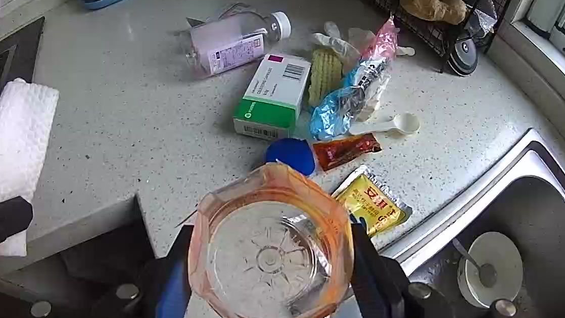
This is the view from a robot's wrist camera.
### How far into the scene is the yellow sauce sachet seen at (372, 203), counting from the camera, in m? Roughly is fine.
Roughly 0.27 m.

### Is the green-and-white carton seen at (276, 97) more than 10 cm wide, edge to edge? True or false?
False.

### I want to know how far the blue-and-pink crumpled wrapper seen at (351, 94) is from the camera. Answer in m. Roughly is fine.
Roughly 0.29 m.

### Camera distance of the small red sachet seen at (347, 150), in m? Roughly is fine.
Roughly 0.30 m.

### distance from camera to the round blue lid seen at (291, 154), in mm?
Roughly 281 mm.

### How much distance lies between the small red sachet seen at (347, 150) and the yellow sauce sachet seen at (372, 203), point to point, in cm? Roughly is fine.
Roughly 6 cm.

